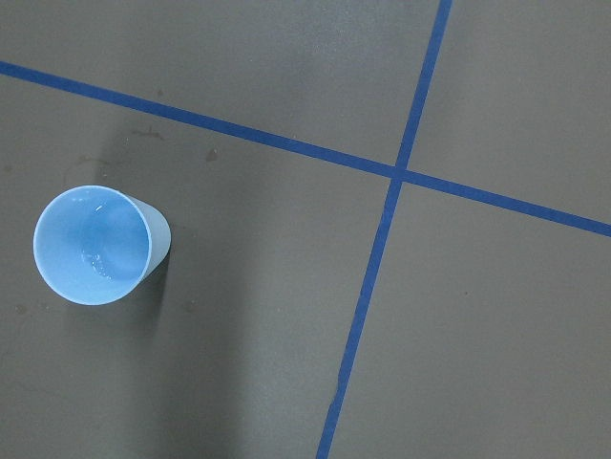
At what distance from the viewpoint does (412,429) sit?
0.38 metres

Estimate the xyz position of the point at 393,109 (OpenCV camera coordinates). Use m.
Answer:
(0.073, -0.098, 0.366)

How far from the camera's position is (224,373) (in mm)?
373

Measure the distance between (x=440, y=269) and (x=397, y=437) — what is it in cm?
15.0

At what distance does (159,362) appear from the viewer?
1.217ft

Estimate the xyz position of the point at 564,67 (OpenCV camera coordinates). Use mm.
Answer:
(218, -135, 369)

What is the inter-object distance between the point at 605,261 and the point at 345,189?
0.23 m

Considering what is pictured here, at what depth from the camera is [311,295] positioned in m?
0.37

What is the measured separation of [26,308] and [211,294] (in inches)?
6.10

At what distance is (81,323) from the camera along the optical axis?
1.209 ft

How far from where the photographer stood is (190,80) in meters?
0.36

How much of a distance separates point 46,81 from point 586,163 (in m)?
0.46

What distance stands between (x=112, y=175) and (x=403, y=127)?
0.803ft

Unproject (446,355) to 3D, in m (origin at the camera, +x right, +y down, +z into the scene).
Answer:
(0.120, 0.109, 0.377)

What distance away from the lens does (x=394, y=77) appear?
0.36 metres

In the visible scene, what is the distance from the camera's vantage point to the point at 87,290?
308mm

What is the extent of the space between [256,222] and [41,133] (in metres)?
0.19

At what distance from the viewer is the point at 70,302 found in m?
0.37
